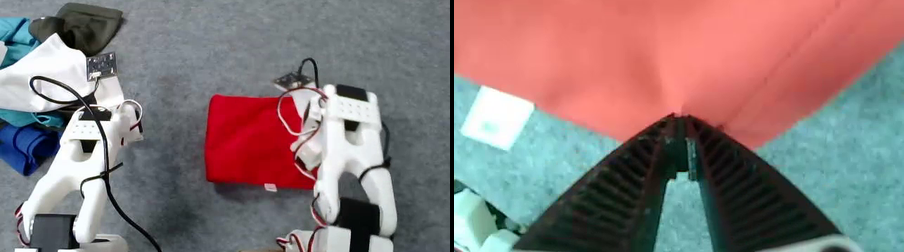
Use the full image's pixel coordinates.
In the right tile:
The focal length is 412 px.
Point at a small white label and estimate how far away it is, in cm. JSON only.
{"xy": [496, 117], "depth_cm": 16.8}
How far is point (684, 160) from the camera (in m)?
0.127
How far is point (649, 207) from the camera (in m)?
0.098
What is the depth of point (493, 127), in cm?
17.1
